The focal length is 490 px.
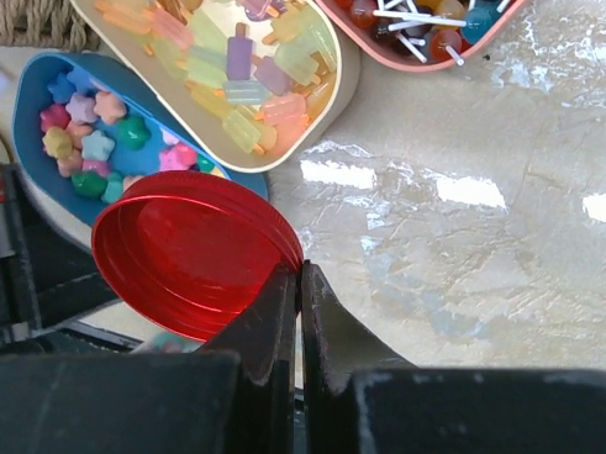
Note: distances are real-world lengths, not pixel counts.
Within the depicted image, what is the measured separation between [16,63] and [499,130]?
35.9cm

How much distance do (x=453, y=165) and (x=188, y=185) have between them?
17.8cm

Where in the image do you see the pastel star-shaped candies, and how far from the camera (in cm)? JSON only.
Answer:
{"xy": [98, 136], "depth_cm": 34.1}

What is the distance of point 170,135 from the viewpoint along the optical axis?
0.313m

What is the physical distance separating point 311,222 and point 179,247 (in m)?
0.165

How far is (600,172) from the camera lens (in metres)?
0.239

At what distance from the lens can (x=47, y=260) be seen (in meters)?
0.290

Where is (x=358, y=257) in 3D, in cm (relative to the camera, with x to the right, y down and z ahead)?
(3.5, 1.9, 30.8)

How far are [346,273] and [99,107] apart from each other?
202 millimetres

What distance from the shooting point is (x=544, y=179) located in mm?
250

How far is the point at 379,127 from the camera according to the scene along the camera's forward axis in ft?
0.907

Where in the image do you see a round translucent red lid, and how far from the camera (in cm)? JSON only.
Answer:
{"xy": [196, 255], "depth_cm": 15.7}

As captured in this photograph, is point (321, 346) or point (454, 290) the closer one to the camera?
point (321, 346)

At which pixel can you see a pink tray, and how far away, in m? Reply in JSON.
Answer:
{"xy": [386, 49], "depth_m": 0.242}

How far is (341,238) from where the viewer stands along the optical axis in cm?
30.9

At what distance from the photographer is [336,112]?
26.4 cm

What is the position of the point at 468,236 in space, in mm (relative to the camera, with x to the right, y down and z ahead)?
(94, 5, 276)

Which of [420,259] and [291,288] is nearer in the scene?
[291,288]

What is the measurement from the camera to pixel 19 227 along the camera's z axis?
26.4 cm

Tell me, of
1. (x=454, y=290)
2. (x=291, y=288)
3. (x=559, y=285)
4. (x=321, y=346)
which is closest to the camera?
(x=321, y=346)
